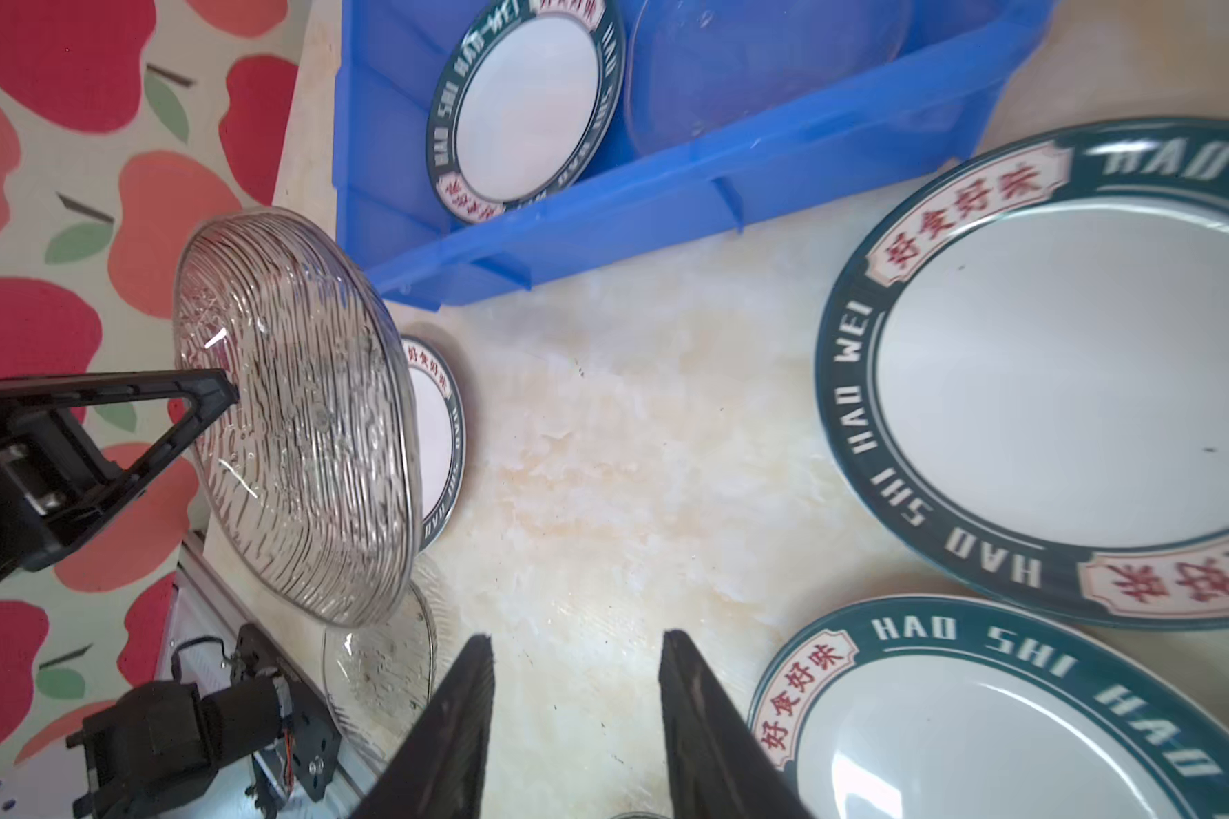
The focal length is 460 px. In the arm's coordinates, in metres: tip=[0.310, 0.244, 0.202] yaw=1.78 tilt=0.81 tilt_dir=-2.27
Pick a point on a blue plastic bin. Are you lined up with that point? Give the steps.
Blue plastic bin: at (469, 262)
Where the gripper would land if lowered straight down: (758, 537)
Gap right in the image ≈ -0.135 m
Gap up in the image ≈ 0.146 m
Image right, in the arm's axes = (cos(yaw), sin(yaw)) = (cos(1.78), sin(1.78)) = (-0.208, 0.978)
Image up, in the arm's axes = (-sin(yaw), cos(yaw)) = (-0.978, -0.208)
Move = gap right × image right + gap up × image up = -0.135 × (-0.208, 0.978) + 0.146 × (-0.978, -0.208) = (-0.115, -0.162) m
Goal = tip + move = (0.310, 0.244) + (-0.115, -0.162) = (0.195, 0.082) m
Distance to move = √((-0.115)² + (-0.162)²) = 0.199 m
Lined up (within 0.02 m)? 0.199 ≥ 0.02, so no
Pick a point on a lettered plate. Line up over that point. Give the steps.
Lettered plate: at (524, 101)
Where the gripper would land if lowered straight down: (758, 537)
Gap right in the image ≈ -0.150 m
Gap up in the image ≈ 0.294 m
Image right, in the arm's axes = (cos(yaw), sin(yaw)) = (cos(1.78), sin(1.78)) = (-0.208, 0.978)
Image up, in the arm's axes = (-sin(yaw), cos(yaw)) = (-0.978, -0.208)
Move = gap right × image right + gap up × image up = -0.150 × (-0.208, 0.978) + 0.294 × (-0.978, -0.208) = (-0.256, -0.208) m
Goal = tip + move = (0.310, 0.244) + (-0.256, -0.208) = (0.054, 0.036) m
Distance to move = √((-0.256)² + (-0.208)²) = 0.330 m
Lined up before moving (within 0.02 m)? 0.330 ≥ 0.02, so no
